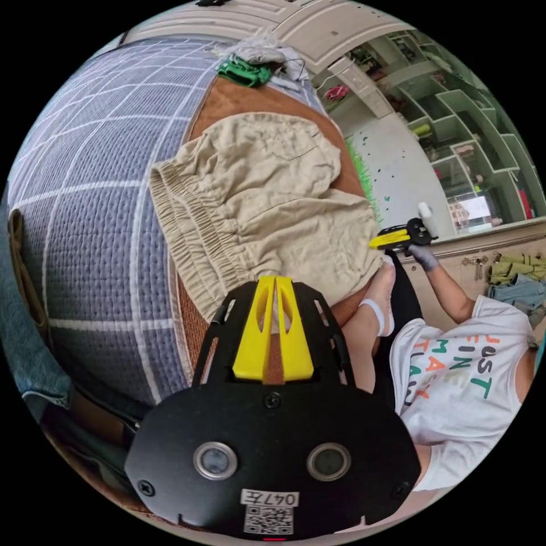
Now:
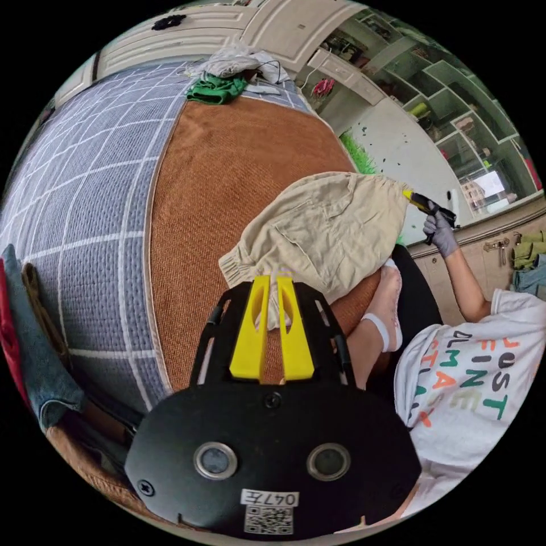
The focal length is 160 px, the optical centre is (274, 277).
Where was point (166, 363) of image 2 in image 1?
[186, 334]
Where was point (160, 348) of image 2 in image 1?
[180, 317]
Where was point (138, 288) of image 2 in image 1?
[158, 243]
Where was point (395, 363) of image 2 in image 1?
[389, 346]
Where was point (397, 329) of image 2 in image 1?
[390, 316]
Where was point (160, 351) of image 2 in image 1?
[179, 320]
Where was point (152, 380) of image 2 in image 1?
[164, 358]
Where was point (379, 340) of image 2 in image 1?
[377, 323]
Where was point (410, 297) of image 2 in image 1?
[399, 291]
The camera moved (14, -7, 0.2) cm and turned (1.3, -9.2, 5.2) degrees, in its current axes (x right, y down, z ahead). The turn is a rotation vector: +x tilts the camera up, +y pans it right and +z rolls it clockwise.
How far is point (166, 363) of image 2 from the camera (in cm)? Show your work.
Same point in image 1: (186, 334)
Lens distortion: too large to triangulate
Depth by eye ~ 29.5 cm
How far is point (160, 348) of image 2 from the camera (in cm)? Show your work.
Same point in image 1: (180, 317)
Lens distortion: too large to triangulate
Depth by eye ~ 30.0 cm
